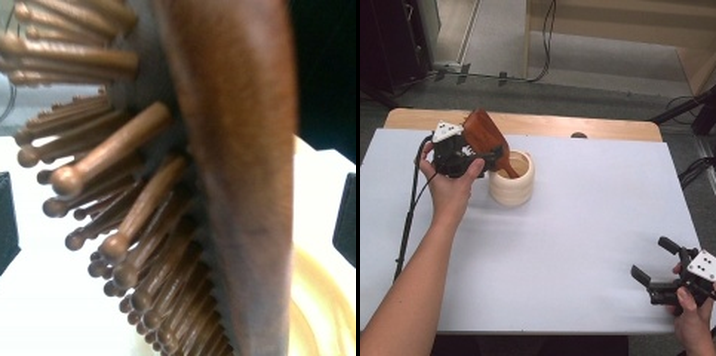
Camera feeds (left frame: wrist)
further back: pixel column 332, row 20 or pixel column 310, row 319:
pixel column 332, row 20
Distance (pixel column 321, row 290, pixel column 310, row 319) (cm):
1.5
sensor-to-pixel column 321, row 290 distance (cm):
16.1
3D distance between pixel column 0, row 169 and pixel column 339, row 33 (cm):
115.8
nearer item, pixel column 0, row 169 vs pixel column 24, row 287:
pixel column 24, row 287
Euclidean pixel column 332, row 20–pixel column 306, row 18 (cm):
9.7
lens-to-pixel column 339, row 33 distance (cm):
110.1
